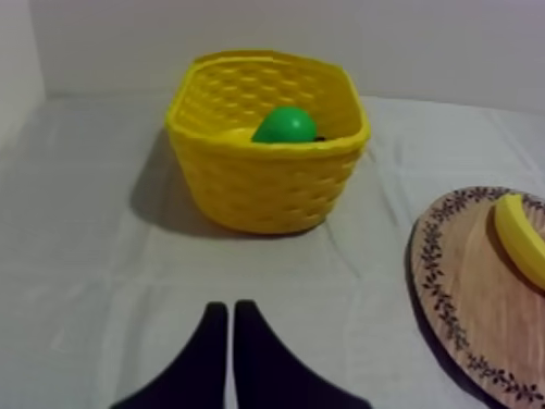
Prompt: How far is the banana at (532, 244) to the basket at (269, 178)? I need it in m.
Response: 0.279 meters.

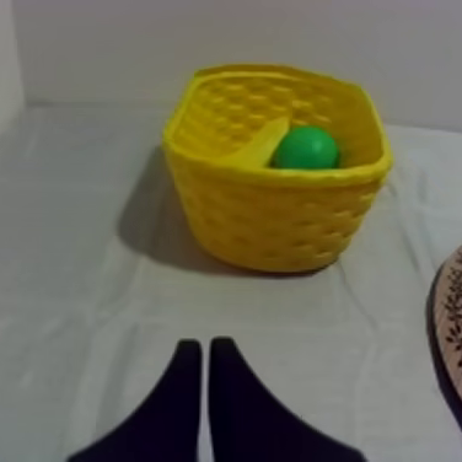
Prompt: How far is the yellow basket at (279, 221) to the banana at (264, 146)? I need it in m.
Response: 0.180 meters.

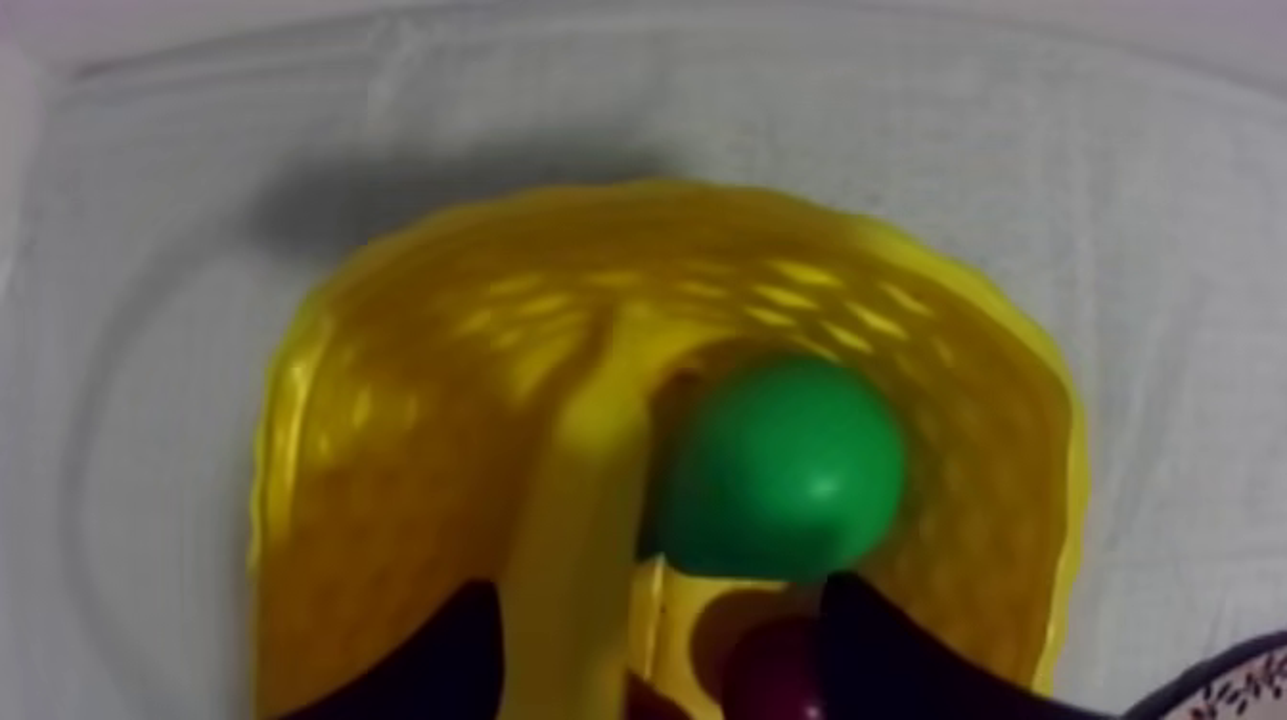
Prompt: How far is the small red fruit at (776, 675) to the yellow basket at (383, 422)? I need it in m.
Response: 0.143 meters.

